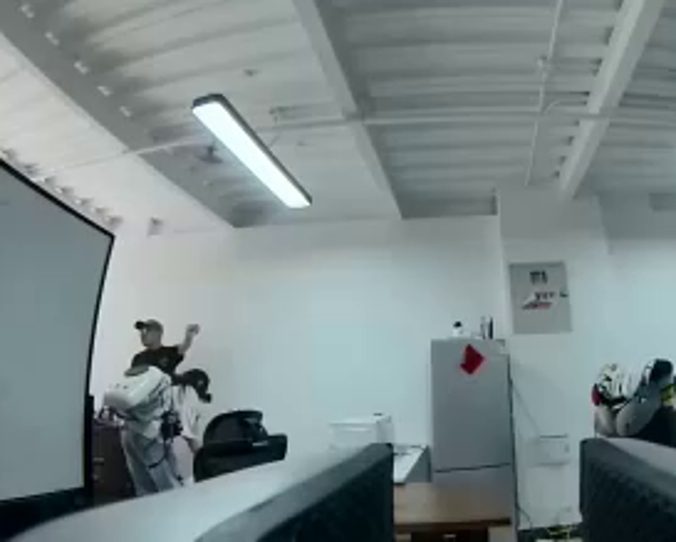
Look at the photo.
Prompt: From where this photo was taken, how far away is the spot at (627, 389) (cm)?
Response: Somewhere near 106.9 centimeters.

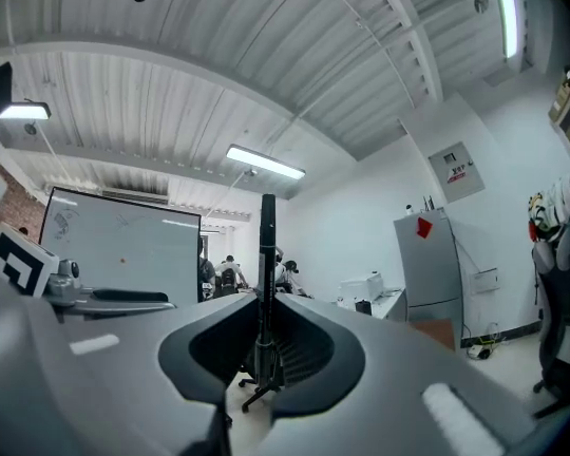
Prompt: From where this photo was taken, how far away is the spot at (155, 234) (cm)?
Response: Somewhere near 90.9 centimeters.

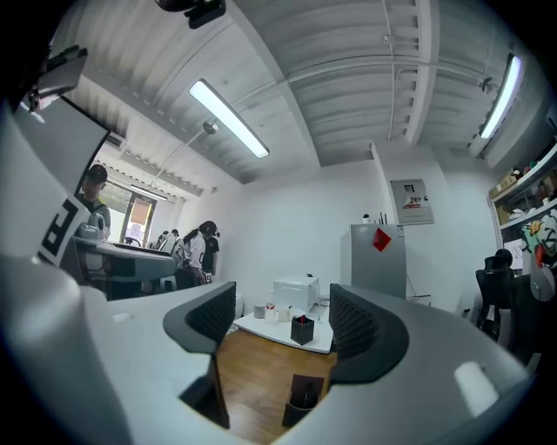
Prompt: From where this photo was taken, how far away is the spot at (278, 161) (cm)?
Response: Somewhere near 224.3 centimeters.

